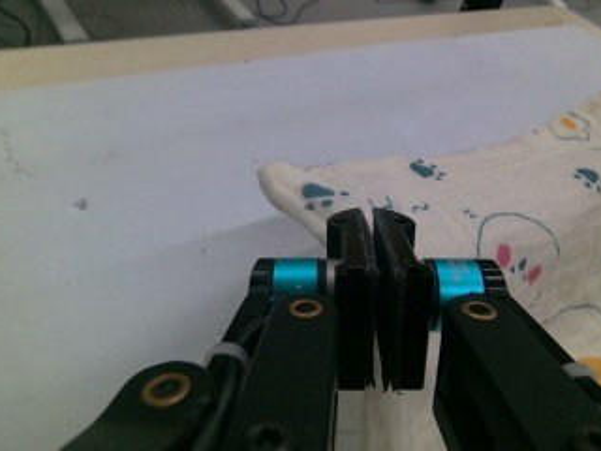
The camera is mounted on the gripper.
Who is nearer to the camera, the spot at (74, 301) or the spot at (316, 93)? Answer in JSON.
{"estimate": "spot at (74, 301)"}
Please report the distance between the lens and the spot at (292, 226). Answer in centimeters. Answer in JSON.
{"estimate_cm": 19.7}
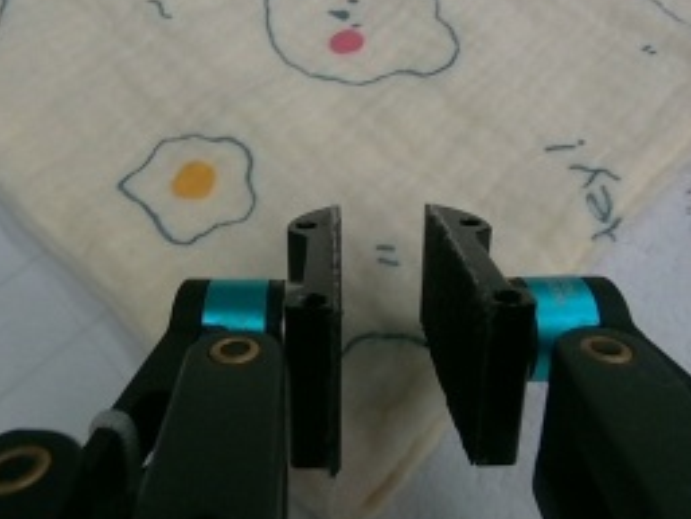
Who is nearer to the camera, the spot at (528, 141) or the spot at (138, 315)? Answer in JSON.
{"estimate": "spot at (138, 315)"}
Please report the distance between the lens and the spot at (353, 455). Answer in centimeters. Answer in JSON.
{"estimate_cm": 10.6}
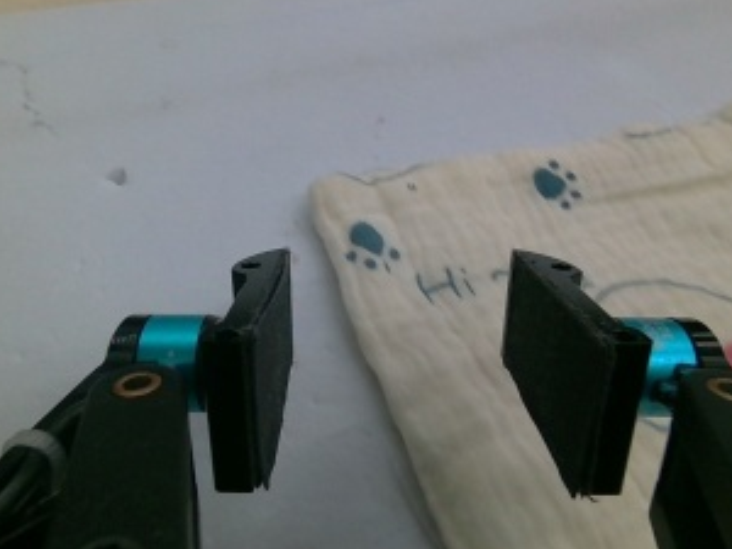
Who is nearer to the camera, the spot at (413, 408) or the spot at (703, 203)? Answer in JSON.
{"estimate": "spot at (413, 408)"}
Please report the distance between the lens and the spot at (562, 372). Answer in centimeters. Answer in JSON.
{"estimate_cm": 8.3}
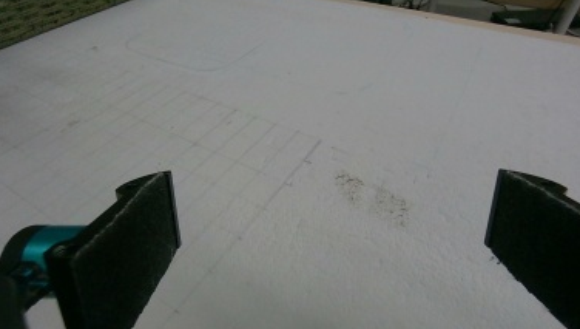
Who is nearer to the camera, the spot at (451, 300) or the spot at (122, 61)? Answer in JSON.
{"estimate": "spot at (451, 300)"}
Please report the distance between the lens and the spot at (16, 179). Answer in centimeters. Answer in JSON.
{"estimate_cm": 22.8}
